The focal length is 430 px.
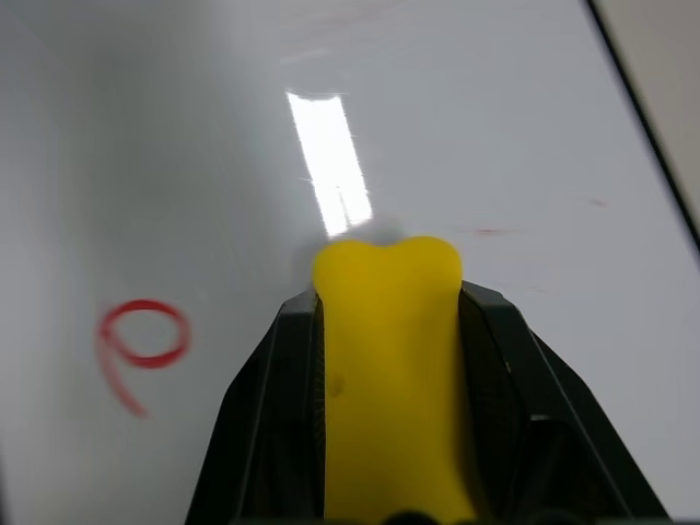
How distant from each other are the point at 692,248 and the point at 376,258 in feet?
0.327

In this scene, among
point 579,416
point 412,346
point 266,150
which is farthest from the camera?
point 266,150

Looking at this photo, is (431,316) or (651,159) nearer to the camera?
(431,316)

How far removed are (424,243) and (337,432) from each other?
4.3 centimetres

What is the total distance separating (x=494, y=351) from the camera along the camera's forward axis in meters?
0.071

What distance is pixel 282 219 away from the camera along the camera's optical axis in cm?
11.5

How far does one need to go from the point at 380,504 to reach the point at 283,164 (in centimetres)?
8.4

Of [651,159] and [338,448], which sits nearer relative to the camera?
[338,448]

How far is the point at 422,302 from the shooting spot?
89 millimetres

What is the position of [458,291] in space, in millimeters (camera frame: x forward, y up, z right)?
(90, -6, 24)

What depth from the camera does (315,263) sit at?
9.3cm

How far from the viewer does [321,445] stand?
0.225 ft

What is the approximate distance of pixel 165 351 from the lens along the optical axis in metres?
0.105

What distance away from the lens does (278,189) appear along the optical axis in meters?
0.116

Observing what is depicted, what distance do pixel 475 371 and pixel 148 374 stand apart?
76 millimetres

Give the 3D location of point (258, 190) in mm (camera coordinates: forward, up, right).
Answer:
(115, 19, -23)

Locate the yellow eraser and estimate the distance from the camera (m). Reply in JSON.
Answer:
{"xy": [388, 373], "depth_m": 0.083}

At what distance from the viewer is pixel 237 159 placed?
0.380ft
